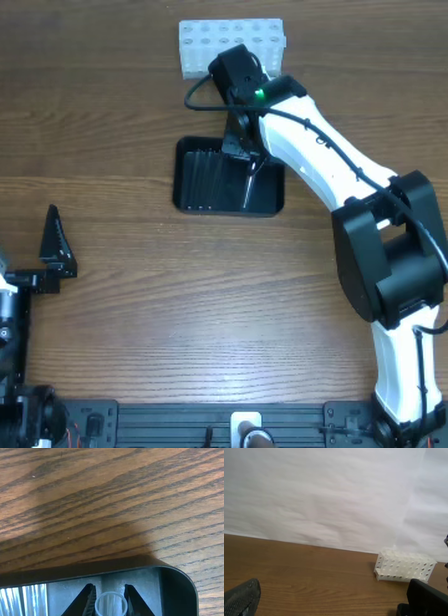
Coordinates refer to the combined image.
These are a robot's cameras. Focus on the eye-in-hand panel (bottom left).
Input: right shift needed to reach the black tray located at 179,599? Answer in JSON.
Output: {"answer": true}
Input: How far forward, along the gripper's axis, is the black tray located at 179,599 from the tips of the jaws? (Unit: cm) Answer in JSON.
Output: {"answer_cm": 1.0}
